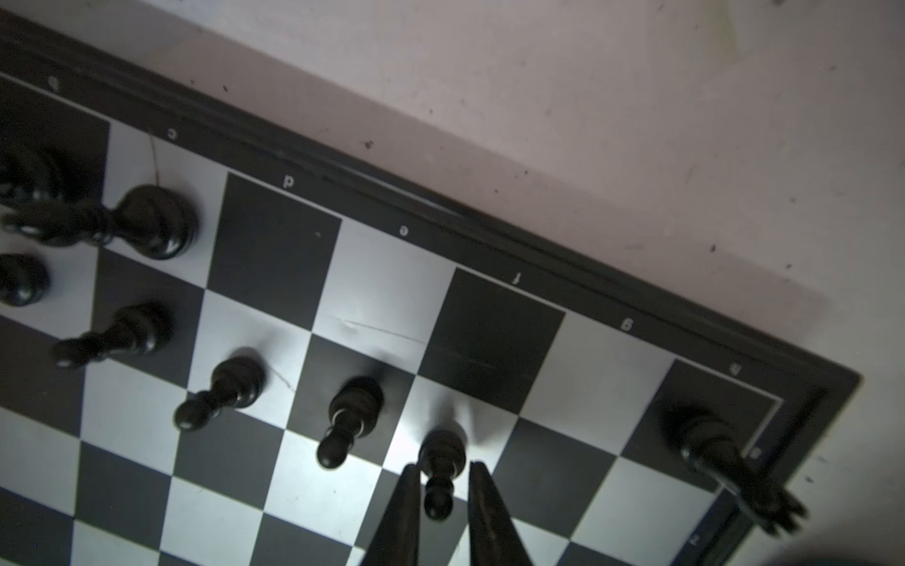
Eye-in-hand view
Panning which way, right or left, would bring the black rook through the centre of the view before it exits?

right

A curtain drawn across the picture starting from the left side would cover which first, the black rook or the black pawn?

the black pawn

